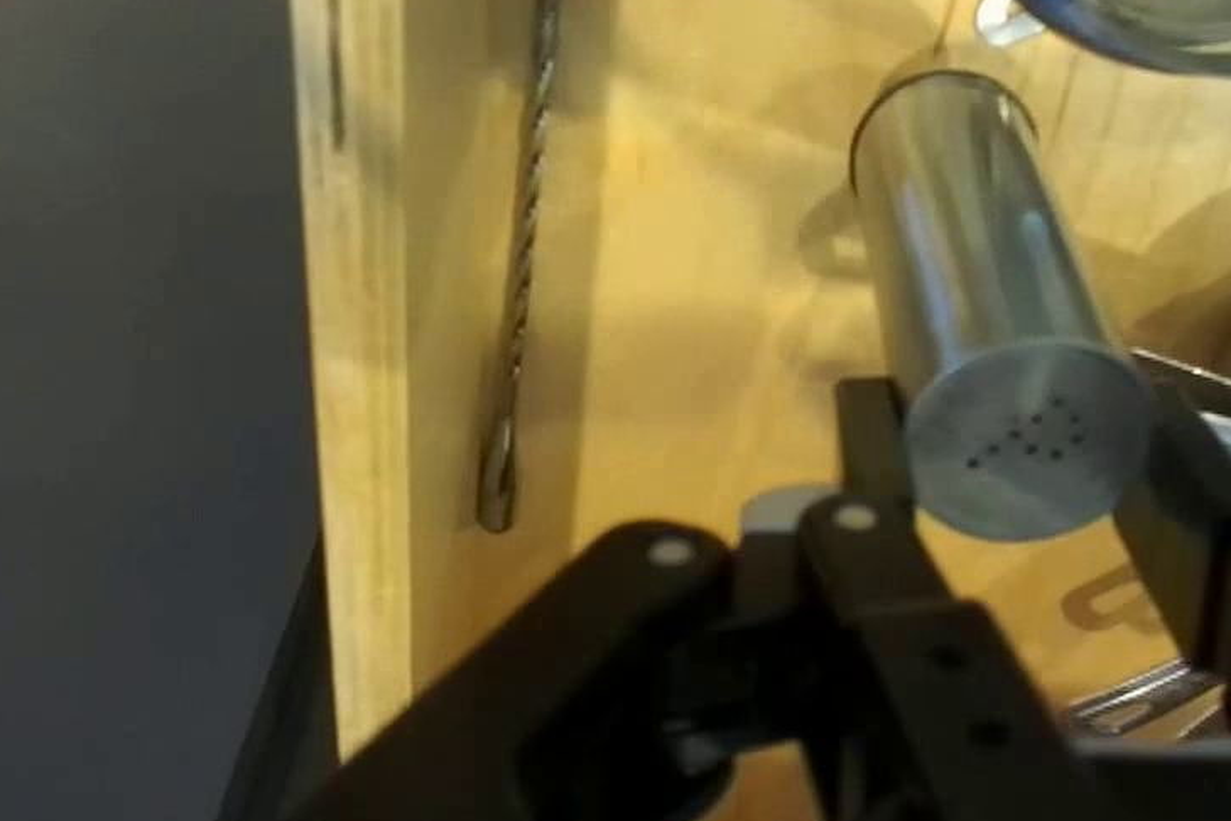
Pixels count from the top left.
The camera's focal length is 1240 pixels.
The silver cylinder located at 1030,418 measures 2.9 cm across.
